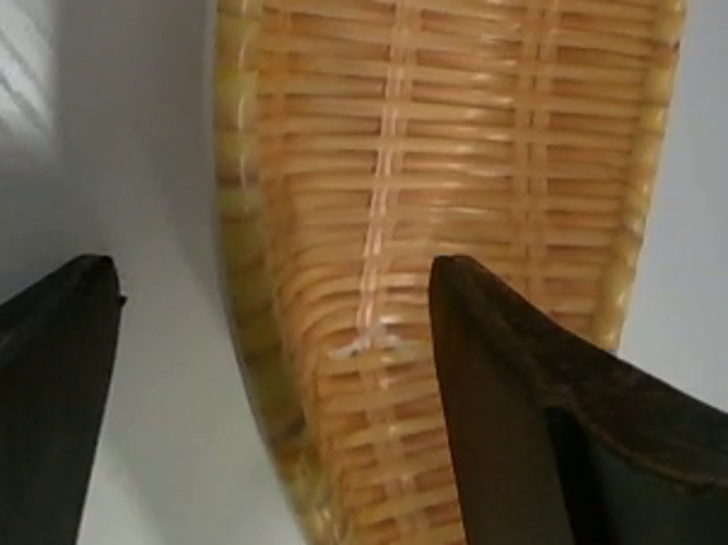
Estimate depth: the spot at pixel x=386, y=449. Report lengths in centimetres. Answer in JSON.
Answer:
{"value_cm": 17.3}
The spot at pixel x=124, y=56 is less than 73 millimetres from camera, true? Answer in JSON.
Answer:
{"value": false}
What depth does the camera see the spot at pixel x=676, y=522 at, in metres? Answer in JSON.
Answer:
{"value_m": 0.060}
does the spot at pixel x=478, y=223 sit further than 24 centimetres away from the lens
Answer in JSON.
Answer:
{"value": false}
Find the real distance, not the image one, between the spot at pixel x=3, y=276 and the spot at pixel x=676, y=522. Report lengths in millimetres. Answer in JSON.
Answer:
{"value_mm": 109}
